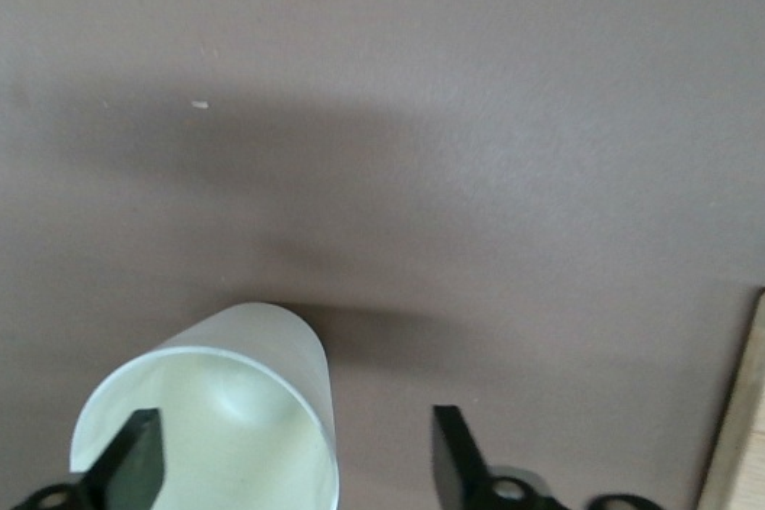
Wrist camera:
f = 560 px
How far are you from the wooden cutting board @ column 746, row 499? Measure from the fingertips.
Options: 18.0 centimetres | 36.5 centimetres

18.0 centimetres

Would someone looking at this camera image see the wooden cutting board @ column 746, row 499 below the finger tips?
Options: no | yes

yes

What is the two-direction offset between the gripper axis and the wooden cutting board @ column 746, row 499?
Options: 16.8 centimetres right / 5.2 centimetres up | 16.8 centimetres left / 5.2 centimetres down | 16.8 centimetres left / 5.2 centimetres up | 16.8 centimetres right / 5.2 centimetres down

16.8 centimetres right / 5.2 centimetres down

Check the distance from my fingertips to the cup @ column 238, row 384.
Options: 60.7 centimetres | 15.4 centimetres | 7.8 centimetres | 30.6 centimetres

7.8 centimetres

